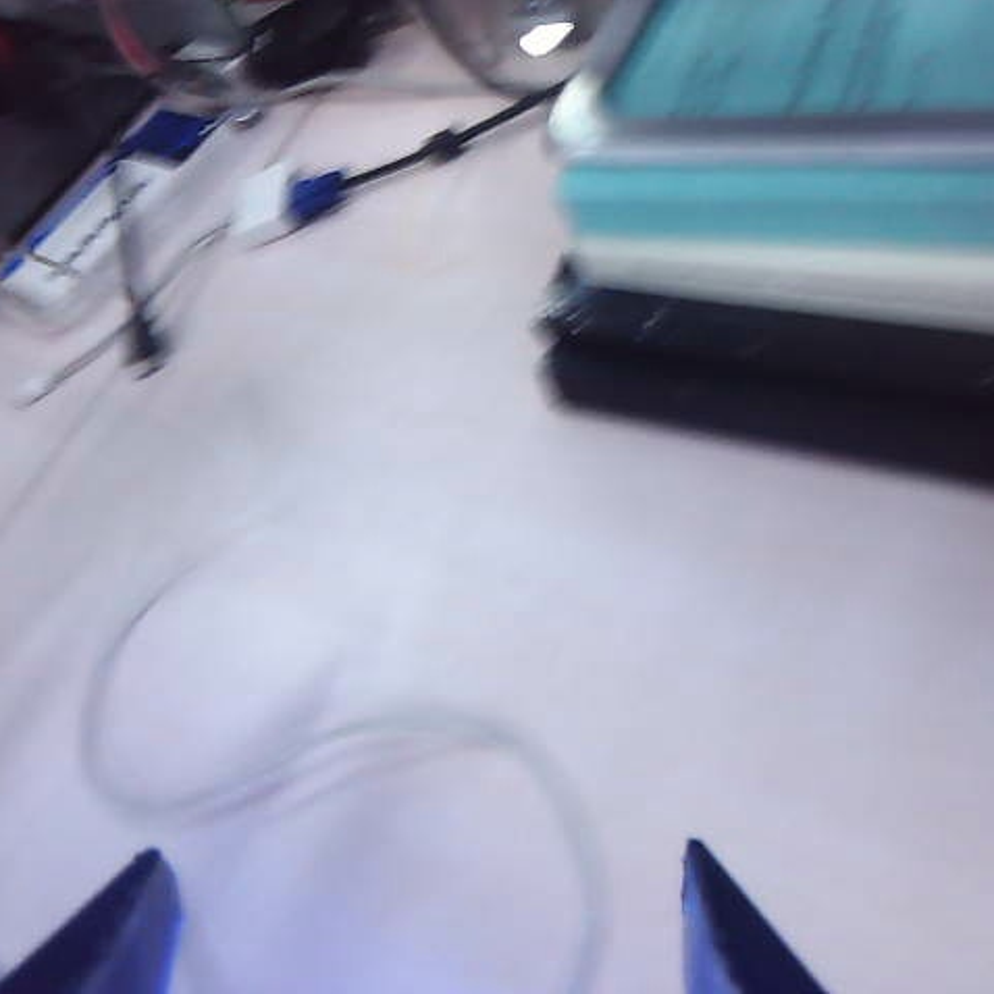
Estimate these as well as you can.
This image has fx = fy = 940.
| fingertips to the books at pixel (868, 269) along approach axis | 25.7 centimeters. |
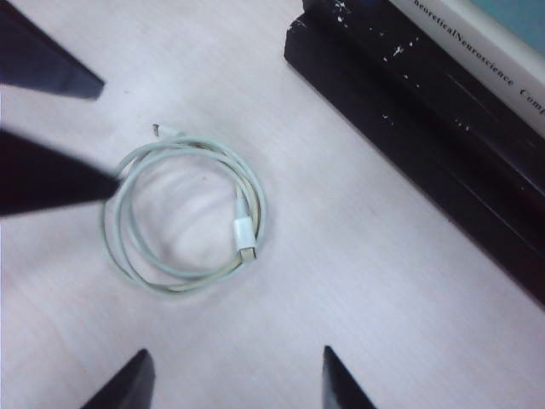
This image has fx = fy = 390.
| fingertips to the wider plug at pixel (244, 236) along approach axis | 10.7 centimeters. |
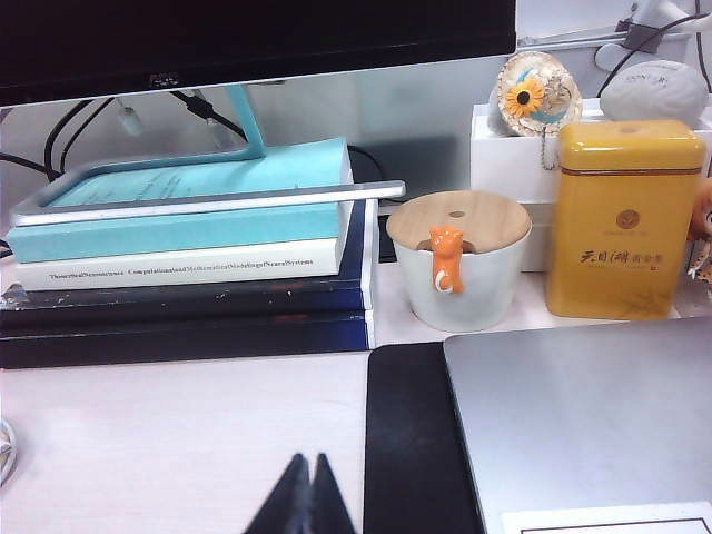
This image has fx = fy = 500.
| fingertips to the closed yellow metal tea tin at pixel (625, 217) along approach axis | 24.8 centimeters. |
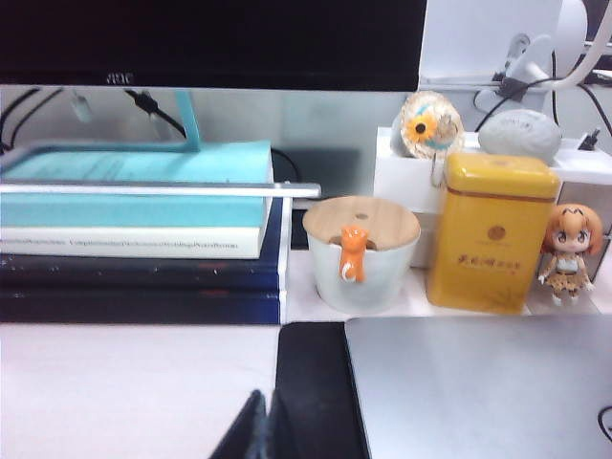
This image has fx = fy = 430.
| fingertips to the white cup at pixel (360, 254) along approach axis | 21.6 centimeters. |
